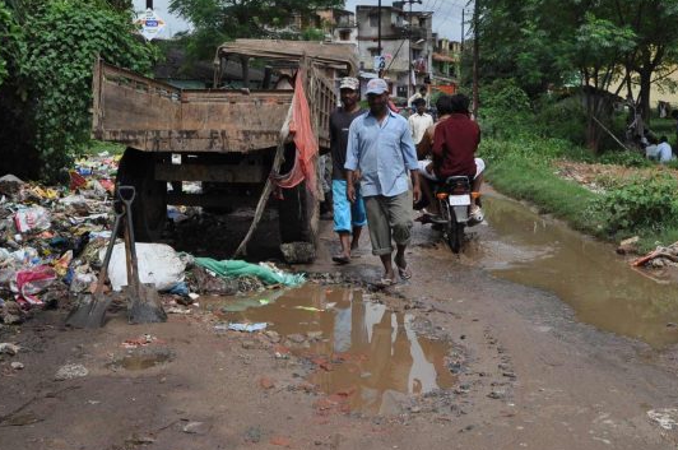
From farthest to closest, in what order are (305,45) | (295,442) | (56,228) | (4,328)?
(305,45) > (56,228) > (4,328) > (295,442)

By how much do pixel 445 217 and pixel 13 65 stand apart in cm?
541

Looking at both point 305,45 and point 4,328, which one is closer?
point 4,328

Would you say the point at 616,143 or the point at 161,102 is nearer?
the point at 161,102

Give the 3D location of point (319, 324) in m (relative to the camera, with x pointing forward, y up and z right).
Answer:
(6.69, -0.75, -0.15)

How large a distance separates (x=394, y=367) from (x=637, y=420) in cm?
157

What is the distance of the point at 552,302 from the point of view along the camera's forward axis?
755 cm

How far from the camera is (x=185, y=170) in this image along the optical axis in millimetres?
8382

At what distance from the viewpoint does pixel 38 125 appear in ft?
38.1

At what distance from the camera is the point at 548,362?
5.72 meters

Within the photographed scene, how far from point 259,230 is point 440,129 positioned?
2.61 metres

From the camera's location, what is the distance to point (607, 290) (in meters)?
8.08

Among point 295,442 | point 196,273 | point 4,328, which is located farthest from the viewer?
point 196,273

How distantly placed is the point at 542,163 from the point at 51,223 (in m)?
13.6

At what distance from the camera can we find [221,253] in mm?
9131

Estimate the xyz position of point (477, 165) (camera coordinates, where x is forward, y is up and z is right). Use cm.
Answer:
(1015, 71, 161)

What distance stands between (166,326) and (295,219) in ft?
8.72

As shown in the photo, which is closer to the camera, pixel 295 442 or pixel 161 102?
pixel 295 442

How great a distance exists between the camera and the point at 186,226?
10189 millimetres

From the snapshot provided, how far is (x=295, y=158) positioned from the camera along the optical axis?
813 centimetres

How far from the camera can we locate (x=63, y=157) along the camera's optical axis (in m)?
12.3

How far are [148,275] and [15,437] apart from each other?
2.88 metres

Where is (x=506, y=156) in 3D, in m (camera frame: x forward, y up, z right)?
(22.36, 1.78, 4.29)
